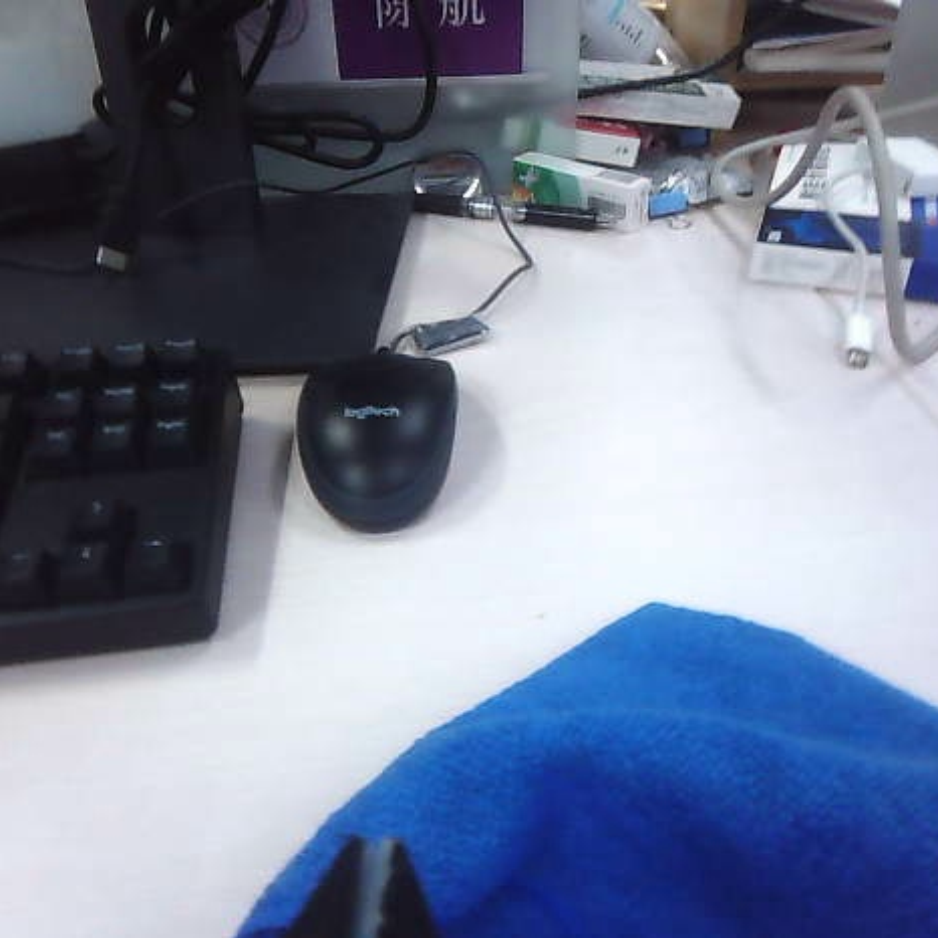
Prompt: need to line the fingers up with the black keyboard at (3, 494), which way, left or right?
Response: left

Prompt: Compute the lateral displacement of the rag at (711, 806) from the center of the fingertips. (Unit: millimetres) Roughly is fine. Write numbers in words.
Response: fifty-four millimetres right

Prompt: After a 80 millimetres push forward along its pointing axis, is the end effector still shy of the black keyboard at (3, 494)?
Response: yes

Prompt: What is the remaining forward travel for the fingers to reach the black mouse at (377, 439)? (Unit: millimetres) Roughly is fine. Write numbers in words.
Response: two hundred twenty-seven millimetres

